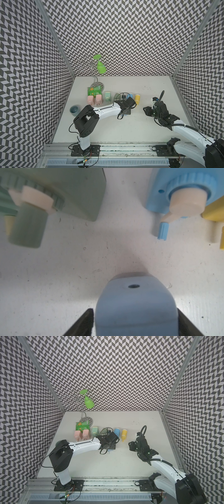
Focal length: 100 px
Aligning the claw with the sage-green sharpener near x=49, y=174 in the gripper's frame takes 4.5 centimetres left and 9.7 centimetres up.
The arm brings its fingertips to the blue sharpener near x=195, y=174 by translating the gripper 4.5 centimetres right, 9.9 centimetres up and 2.1 centimetres forward.
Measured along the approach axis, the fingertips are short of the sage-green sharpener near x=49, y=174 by 1.0 centimetres.
